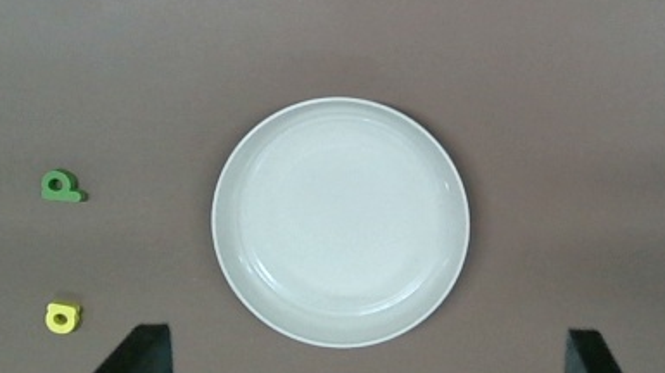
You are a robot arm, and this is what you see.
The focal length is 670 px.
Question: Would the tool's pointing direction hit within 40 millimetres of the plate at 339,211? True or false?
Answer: False.

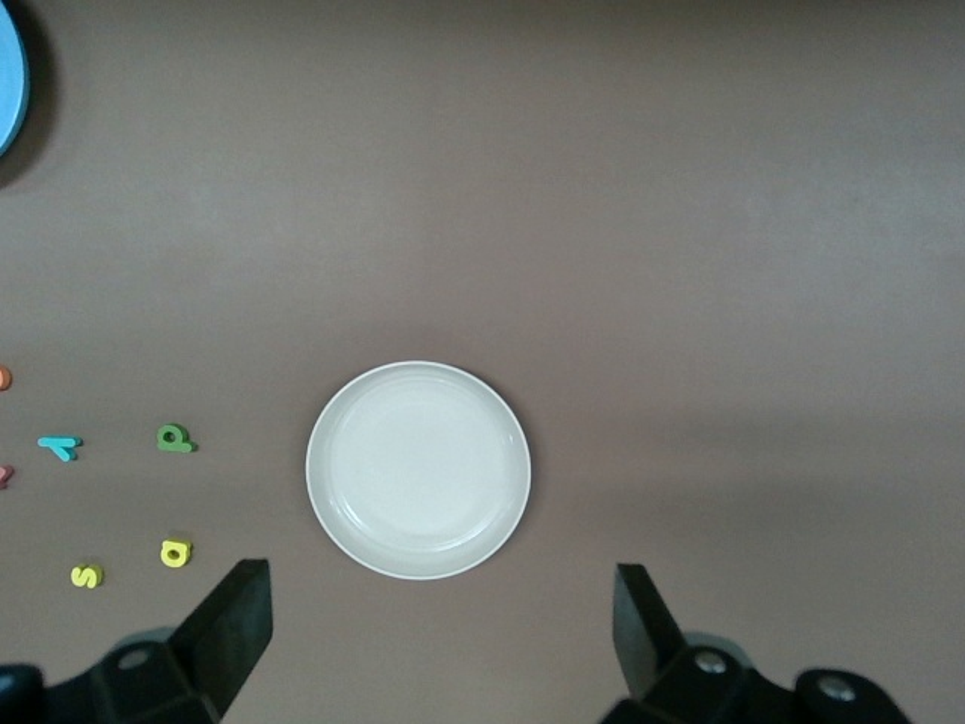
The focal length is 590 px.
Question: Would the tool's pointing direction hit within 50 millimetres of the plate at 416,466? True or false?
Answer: False.

